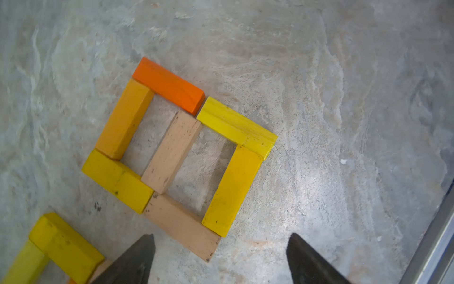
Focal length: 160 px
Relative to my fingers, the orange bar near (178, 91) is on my left.
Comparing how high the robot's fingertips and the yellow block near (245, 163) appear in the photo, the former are lower.
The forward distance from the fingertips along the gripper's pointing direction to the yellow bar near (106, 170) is 3.6 inches.
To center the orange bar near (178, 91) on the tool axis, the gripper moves 1.9 inches to the left and 2.4 inches up.
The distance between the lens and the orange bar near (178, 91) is 7.3 inches.
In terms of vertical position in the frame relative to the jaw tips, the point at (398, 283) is further down.
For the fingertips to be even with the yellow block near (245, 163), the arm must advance 3.2 inches.
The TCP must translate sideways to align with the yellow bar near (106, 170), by 5.2 inches to the left.
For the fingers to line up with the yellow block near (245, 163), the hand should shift 1.0 inches to the right.
